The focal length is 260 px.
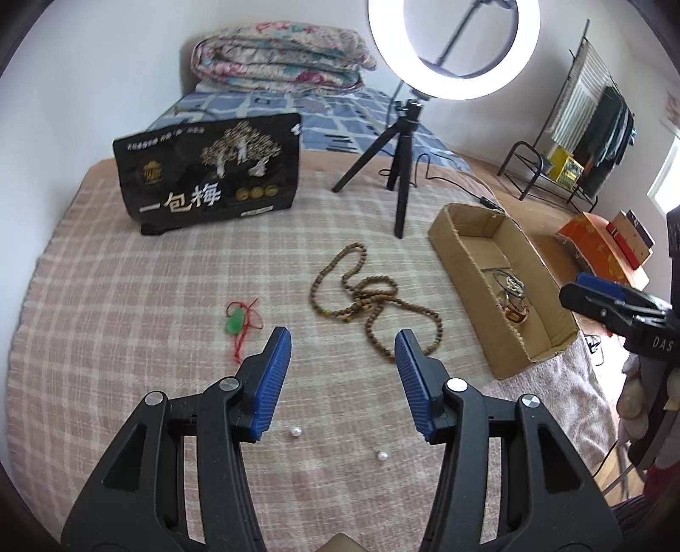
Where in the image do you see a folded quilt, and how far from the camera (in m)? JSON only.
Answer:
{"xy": [281, 55], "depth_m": 0.751}

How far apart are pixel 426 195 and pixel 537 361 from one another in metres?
0.378

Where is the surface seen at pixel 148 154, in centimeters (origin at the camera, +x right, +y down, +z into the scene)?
(-21.9, -12.9, 21.8)

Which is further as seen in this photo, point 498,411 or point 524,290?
point 524,290

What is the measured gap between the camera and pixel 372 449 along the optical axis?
195 millimetres

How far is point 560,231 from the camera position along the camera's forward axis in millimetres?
1287

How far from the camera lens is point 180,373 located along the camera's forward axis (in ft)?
0.649

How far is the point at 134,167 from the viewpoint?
0.712ft

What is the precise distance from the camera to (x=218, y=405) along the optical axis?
64 millimetres

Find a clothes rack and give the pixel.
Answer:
(595, 128)

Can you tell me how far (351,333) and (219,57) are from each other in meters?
1.066

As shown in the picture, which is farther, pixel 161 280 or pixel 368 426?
pixel 161 280

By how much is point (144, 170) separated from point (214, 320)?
0.196 metres

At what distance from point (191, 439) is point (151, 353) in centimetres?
9.4

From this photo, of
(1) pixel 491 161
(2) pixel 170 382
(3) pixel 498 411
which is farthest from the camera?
(1) pixel 491 161

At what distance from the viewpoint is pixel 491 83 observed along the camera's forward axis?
0.258m

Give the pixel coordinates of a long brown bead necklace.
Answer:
(374, 297)

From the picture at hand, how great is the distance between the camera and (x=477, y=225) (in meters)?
0.416

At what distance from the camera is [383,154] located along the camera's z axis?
618mm

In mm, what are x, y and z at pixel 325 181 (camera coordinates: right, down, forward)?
(-26, -151, 445)

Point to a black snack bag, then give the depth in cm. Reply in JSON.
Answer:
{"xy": [208, 170], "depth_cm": 27.5}
